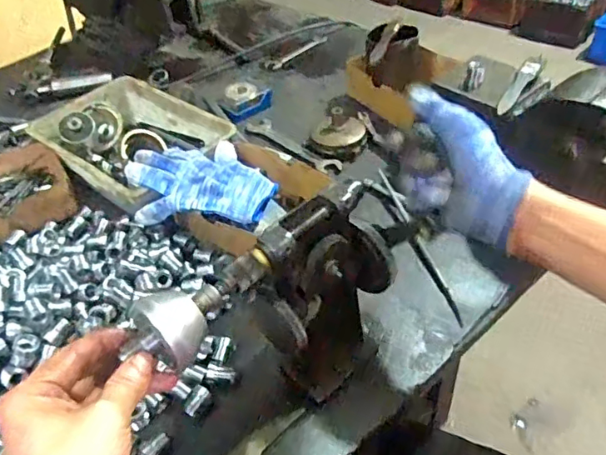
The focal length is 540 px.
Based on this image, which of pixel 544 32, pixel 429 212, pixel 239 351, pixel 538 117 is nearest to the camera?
pixel 429 212

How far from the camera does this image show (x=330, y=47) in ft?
3.255

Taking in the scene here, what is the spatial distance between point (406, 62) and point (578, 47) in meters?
1.938

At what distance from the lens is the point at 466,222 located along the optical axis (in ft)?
1.442

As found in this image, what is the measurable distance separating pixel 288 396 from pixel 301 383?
0.053 ft

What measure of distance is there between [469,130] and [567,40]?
2303mm

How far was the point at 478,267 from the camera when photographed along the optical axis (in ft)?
1.972

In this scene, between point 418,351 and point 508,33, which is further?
point 508,33

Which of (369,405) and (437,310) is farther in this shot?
(437,310)

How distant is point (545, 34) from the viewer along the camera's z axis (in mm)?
2383

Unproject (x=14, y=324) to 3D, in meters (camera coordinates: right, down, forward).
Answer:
(-0.253, 0.085, 0.468)

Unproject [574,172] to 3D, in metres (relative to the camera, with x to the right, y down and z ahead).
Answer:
(0.295, -0.060, 0.604)

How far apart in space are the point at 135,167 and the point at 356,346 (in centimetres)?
31.9

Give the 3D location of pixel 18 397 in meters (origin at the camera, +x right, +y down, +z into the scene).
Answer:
(-0.147, 0.088, 0.276)

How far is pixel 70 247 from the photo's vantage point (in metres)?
0.601

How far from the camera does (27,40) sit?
1.976 m

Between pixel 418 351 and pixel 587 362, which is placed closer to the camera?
pixel 418 351

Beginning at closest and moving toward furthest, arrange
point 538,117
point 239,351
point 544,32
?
point 239,351 < point 538,117 < point 544,32

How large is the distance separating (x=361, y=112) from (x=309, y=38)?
30.7 centimetres

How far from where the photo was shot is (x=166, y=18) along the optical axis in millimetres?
1006

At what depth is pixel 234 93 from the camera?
838 mm

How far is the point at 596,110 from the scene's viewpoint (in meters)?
0.544

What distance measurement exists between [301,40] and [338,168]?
16.33 inches
